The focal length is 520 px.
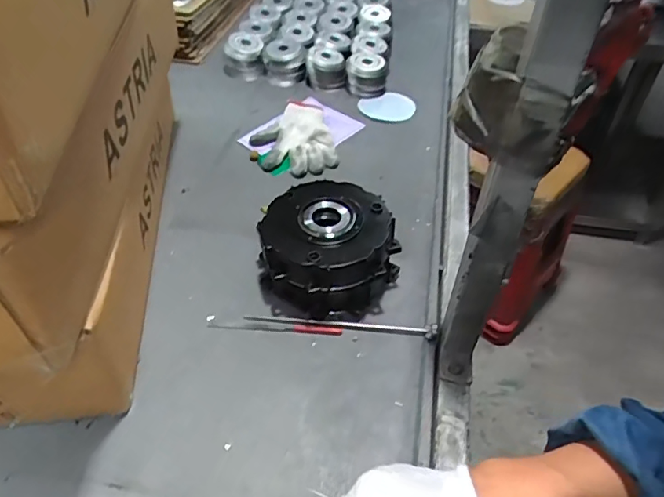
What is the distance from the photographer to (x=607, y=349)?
62.87 inches

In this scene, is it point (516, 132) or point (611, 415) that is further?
point (516, 132)

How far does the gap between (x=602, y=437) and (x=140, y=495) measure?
43.9cm

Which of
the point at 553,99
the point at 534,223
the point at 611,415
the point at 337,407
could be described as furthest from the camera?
the point at 534,223

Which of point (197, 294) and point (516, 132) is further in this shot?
point (197, 294)

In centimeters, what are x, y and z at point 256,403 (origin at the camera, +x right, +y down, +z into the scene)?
(-8.8, 17.9, 59.9)

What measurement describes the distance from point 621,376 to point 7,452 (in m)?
1.55

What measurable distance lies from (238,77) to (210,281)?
55.4 centimetres

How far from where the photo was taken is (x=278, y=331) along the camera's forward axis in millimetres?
669

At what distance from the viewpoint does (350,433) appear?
590 mm

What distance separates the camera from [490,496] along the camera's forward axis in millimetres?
288

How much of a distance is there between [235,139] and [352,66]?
279 mm

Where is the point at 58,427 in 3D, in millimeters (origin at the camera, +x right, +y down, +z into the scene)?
(-305, 200, 578)

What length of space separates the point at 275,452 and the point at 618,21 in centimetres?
51.7

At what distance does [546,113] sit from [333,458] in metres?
0.41

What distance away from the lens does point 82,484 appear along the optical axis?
0.53 metres

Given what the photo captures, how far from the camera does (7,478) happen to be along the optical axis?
0.53 metres

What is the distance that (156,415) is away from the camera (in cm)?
59.1

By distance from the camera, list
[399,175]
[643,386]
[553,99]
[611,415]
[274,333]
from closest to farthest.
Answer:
[611,415] → [553,99] → [274,333] → [399,175] → [643,386]

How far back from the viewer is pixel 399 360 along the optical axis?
649 mm

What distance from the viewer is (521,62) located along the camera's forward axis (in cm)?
40.1

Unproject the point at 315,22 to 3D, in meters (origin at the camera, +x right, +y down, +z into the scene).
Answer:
(-0.036, -0.506, 1.157)

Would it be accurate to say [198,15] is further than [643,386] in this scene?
No
